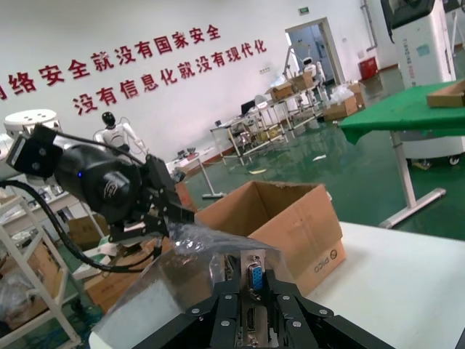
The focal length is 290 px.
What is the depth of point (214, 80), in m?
5.309
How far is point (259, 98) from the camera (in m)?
4.806
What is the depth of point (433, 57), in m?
1.949
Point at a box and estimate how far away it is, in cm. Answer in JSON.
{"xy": [291, 217], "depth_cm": 49.4}
